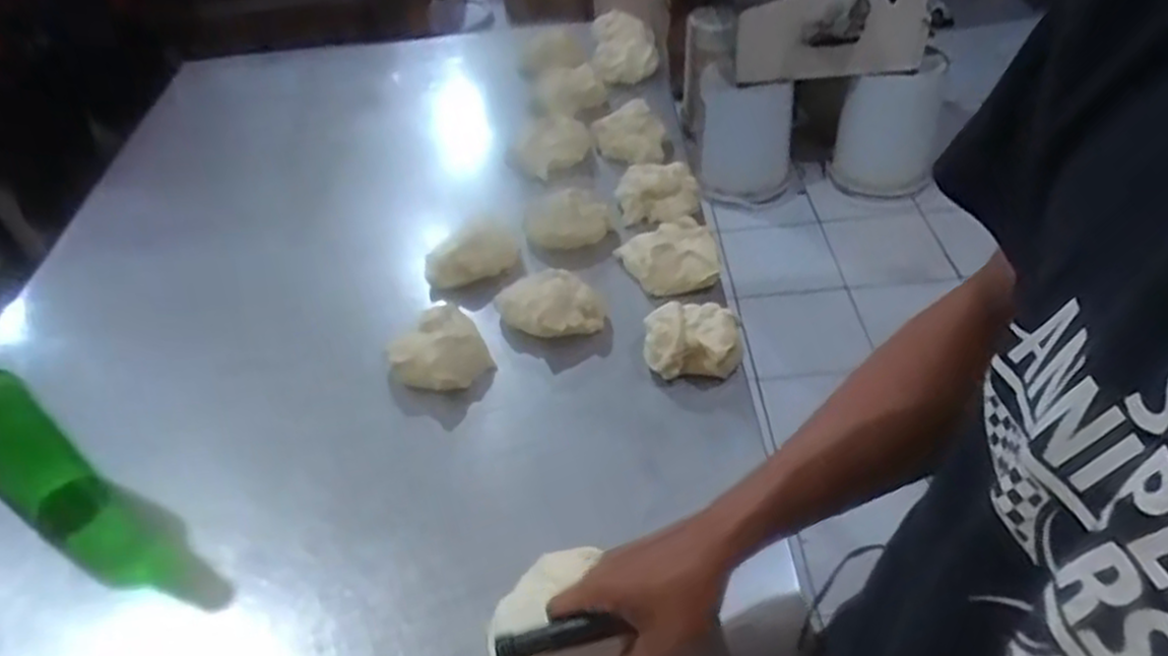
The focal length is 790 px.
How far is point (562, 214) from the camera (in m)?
0.968
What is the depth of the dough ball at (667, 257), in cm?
93.2
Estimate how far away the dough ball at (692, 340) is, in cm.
80.8
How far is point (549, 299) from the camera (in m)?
0.886
